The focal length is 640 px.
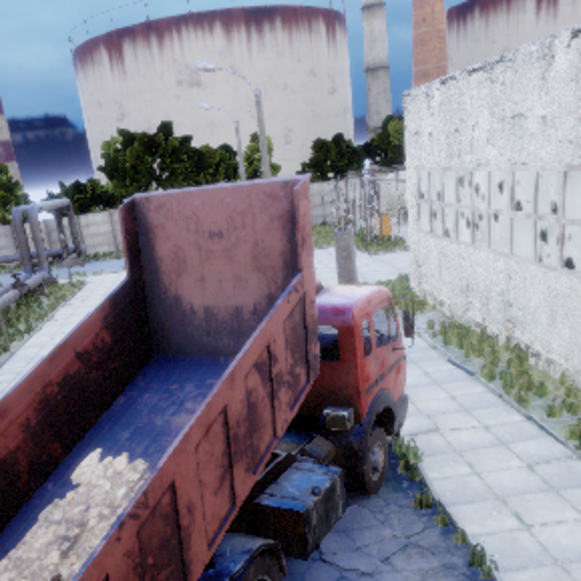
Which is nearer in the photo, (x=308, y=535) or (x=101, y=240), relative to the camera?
(x=308, y=535)

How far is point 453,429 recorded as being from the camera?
14.2 metres

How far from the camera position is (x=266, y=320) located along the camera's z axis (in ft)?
25.7

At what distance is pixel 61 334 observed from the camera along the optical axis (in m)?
28.0

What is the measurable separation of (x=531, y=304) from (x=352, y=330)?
29.5ft

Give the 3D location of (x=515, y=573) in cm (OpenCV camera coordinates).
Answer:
(329, 418, 912)

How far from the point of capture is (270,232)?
30.0 ft

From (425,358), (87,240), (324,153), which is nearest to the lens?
(425,358)

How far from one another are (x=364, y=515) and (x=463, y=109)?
1438 centimetres

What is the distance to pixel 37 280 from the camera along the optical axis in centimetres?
3850

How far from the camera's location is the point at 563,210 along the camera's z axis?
16.0 metres

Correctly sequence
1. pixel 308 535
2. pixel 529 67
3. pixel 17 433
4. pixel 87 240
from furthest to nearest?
pixel 87 240 → pixel 529 67 → pixel 308 535 → pixel 17 433

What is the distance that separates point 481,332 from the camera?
20096 mm

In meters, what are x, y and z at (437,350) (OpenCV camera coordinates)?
(4.47, 2.00, 20.08)

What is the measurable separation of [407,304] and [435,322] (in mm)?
1894

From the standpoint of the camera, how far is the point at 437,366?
18601mm

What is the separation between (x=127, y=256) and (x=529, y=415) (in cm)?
951

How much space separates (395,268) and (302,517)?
89.0 feet

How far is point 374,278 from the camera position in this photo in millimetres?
32814

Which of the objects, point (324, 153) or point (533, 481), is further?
point (324, 153)

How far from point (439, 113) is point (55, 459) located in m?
18.7

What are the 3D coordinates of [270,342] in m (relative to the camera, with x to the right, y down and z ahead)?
(-0.26, 0.69, 7.88)

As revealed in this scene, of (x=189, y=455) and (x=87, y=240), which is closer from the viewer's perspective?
(x=189, y=455)
